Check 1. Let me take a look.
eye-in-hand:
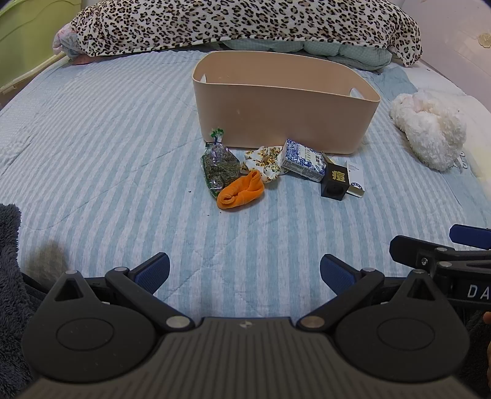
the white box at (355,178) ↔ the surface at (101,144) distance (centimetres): 44.0
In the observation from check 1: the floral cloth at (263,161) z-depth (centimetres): 31.9
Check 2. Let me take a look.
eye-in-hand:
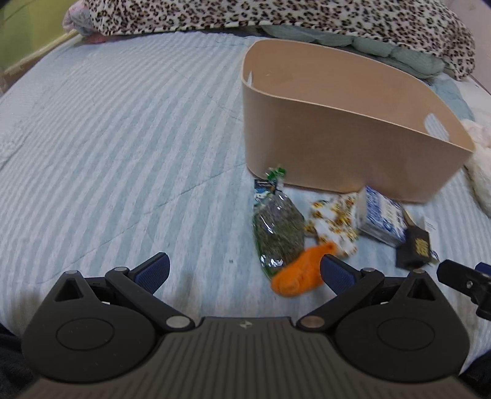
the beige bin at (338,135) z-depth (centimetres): 18.2
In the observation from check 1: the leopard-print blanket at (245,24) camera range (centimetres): 61.3
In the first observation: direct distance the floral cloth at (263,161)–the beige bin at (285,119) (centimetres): 6.9
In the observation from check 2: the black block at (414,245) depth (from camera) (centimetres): 19.2
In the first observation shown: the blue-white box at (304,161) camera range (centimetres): 31.2
